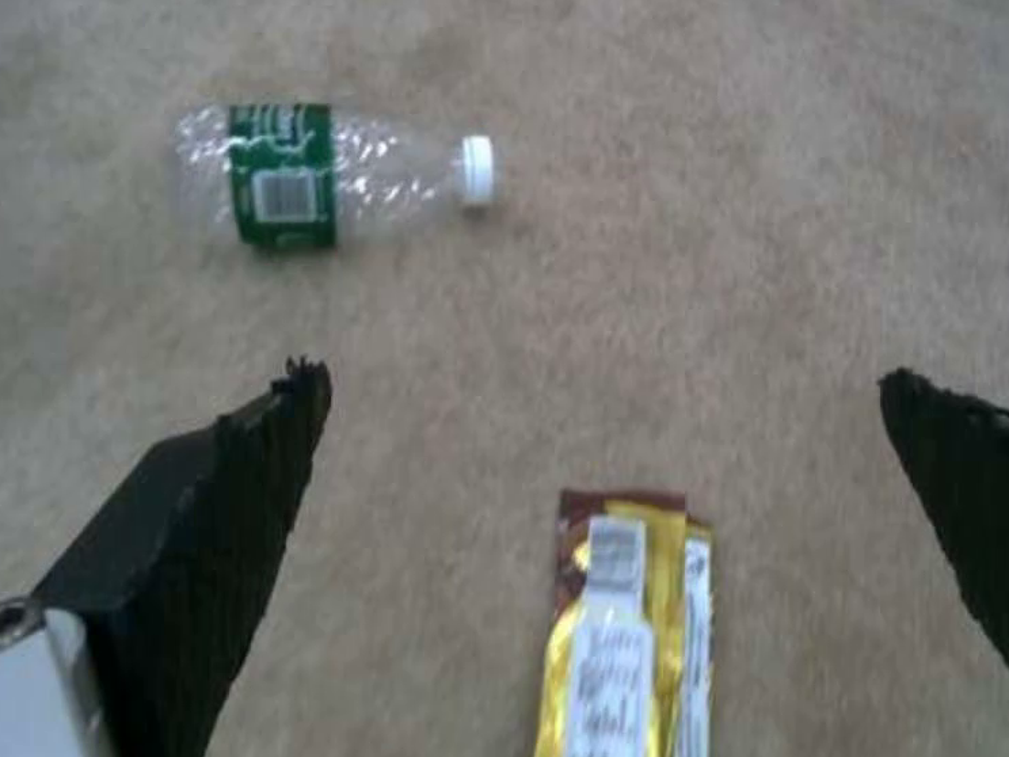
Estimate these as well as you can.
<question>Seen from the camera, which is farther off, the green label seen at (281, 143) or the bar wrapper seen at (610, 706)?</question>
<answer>Looks like the green label.</answer>
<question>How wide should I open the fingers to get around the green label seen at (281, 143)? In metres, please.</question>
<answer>0.053 m wide.</answer>
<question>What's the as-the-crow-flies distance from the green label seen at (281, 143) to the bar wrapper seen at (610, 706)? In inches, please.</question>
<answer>~10.9 in</answer>
